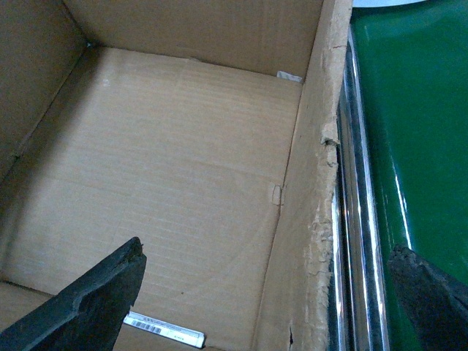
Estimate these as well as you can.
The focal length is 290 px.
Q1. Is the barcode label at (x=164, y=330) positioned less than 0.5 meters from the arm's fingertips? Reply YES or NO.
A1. YES

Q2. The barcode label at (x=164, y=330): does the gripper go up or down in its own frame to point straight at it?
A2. down

